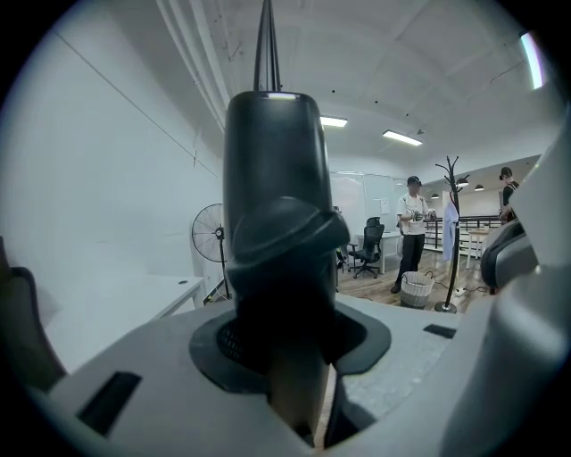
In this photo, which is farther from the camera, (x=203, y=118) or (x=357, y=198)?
(x=357, y=198)

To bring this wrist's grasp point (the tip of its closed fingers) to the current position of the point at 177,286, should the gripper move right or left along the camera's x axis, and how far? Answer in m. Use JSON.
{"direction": "left", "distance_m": 0.727}

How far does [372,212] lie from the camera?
3.444 m

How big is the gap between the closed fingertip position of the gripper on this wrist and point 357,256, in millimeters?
2902

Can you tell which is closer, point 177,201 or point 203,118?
point 177,201

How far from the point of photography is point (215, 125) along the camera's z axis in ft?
7.340

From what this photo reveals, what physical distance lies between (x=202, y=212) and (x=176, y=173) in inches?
24.22

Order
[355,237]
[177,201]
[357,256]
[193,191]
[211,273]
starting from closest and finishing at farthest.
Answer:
[177,201], [193,191], [211,273], [357,256], [355,237]

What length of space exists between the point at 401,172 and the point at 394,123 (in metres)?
1.662

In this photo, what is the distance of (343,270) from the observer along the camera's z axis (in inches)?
113.82

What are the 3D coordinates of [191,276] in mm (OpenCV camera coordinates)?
(-1286, 659, 1526)

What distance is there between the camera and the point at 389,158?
3.409m

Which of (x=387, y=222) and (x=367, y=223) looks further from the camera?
(x=387, y=222)

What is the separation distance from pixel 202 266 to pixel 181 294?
56.98 inches

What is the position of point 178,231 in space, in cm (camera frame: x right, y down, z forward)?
(-129.8, 5.3, 135.9)

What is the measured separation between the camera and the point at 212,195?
2.330m

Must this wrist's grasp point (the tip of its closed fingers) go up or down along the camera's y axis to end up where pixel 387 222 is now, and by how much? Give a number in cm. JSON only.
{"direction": "up", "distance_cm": 18.8}

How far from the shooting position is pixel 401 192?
3476mm

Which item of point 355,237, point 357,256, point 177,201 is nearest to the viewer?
point 177,201

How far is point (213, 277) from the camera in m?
2.172

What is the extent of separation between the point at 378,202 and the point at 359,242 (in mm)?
1425

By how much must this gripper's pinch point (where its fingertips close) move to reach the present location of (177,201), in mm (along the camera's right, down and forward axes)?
(-1326, -364, 1225)

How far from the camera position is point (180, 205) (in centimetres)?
140.7

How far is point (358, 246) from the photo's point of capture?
10.229ft

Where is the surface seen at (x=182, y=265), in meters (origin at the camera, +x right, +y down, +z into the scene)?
(-1.277, 0.468, 1.368)

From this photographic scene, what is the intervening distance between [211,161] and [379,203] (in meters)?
4.351

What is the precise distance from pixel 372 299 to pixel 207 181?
3.281 m
